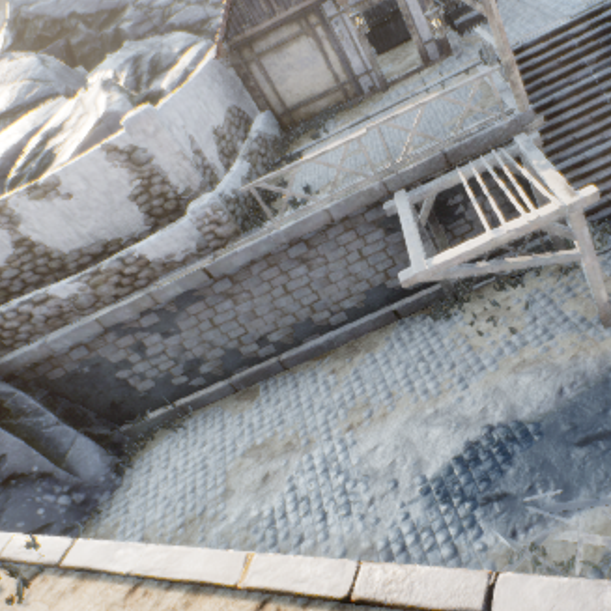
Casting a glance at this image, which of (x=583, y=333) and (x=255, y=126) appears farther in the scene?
(x=255, y=126)

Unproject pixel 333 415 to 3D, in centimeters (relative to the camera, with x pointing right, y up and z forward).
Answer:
(71, -239, 1323)

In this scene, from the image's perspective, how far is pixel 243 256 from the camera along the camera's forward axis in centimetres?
1406

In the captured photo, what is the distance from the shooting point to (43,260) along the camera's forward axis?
51.7 ft

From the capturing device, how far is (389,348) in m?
13.9

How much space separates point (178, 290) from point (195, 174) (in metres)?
2.70

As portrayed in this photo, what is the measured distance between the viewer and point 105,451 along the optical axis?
15727 mm

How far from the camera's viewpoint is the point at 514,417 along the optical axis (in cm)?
1049

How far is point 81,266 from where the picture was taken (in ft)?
51.9

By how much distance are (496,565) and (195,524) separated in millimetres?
6654

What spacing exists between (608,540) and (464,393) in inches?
162

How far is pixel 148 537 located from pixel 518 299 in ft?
30.8

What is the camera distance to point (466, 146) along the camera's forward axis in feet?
40.5

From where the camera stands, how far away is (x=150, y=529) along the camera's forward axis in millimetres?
13731

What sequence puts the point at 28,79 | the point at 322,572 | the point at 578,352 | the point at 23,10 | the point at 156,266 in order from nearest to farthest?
the point at 322,572, the point at 578,352, the point at 156,266, the point at 28,79, the point at 23,10

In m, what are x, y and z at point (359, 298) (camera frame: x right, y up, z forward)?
(1.40, 0.19, 14.47)

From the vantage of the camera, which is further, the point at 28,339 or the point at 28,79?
the point at 28,79

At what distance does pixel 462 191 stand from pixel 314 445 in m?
6.42

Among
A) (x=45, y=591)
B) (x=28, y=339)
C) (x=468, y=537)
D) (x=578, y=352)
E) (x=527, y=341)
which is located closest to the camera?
(x=45, y=591)

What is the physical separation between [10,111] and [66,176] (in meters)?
12.5

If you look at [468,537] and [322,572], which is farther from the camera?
[468,537]

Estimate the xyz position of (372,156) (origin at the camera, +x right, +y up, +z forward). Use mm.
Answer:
(1690, 3608, 14233)

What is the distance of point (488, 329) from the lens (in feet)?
41.1
